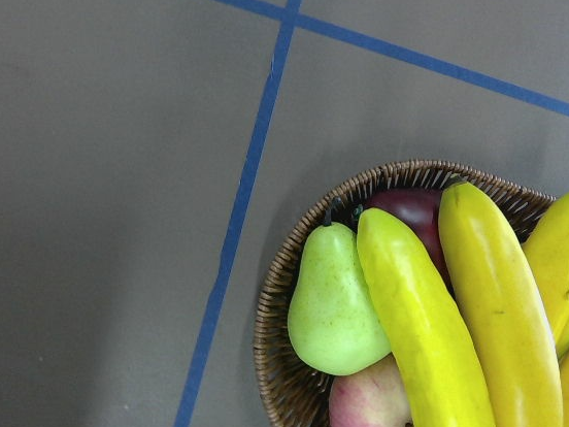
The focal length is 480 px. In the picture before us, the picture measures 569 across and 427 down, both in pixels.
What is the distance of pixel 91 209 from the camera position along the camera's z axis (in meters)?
0.32

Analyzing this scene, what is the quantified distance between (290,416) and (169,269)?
0.12m

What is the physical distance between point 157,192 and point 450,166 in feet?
0.66

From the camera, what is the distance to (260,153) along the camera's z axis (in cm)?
33.7

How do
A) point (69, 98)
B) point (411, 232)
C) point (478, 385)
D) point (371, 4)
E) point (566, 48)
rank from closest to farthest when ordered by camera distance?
1. point (478, 385)
2. point (411, 232)
3. point (69, 98)
4. point (371, 4)
5. point (566, 48)

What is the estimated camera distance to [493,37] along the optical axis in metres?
0.37

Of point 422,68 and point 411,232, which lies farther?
point 422,68

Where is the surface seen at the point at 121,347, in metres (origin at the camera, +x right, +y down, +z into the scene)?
(-0.109, 0.089, 0.321)

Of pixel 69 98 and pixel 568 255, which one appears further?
pixel 69 98

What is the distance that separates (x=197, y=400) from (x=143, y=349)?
0.05 metres

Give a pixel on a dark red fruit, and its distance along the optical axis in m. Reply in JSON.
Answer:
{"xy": [410, 212], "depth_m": 0.296}

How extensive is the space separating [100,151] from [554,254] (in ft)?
0.96

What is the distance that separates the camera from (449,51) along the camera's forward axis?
1.188ft

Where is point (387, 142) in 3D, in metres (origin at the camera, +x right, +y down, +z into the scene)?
(0.077, -0.053, 0.354)

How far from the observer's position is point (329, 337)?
0.899 ft

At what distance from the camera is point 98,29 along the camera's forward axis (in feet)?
1.03

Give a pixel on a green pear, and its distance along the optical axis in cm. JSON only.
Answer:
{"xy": [334, 300], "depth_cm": 27.7}

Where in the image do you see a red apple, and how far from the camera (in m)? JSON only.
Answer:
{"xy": [369, 415], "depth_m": 0.278}

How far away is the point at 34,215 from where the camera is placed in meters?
0.31

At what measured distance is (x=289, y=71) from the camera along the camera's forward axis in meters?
0.34
